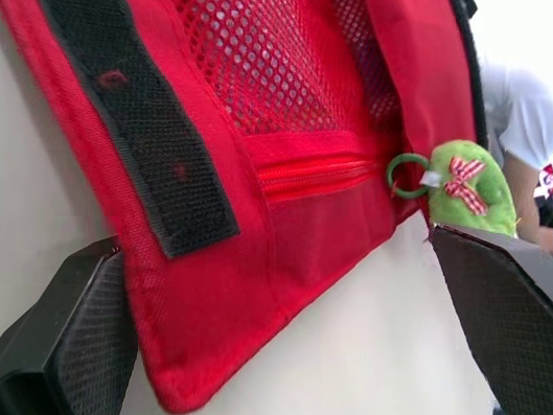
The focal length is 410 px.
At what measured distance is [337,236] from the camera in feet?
0.491

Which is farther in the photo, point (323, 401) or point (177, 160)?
point (323, 401)

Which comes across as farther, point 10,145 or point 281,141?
point 281,141

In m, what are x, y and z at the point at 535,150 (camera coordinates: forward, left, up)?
(0.969, -0.598, 0.133)

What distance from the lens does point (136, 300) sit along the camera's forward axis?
77 millimetres

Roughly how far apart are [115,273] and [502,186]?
7.78 inches

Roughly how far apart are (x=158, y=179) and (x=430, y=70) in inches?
7.09

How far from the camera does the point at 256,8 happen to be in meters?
0.134

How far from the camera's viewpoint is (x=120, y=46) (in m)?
0.095

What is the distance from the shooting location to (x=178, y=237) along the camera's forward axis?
0.085 meters

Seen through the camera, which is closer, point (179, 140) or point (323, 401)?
point (179, 140)

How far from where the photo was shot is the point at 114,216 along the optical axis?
0.263 ft

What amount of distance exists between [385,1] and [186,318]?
187 mm

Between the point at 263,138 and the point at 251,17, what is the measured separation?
4.1cm

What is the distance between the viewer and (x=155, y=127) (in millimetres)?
90

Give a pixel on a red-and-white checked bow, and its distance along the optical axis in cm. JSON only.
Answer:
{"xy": [464, 178], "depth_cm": 20.1}

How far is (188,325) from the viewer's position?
0.086m

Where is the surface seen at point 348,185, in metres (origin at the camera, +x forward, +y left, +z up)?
(0.160, -0.028, 0.008)
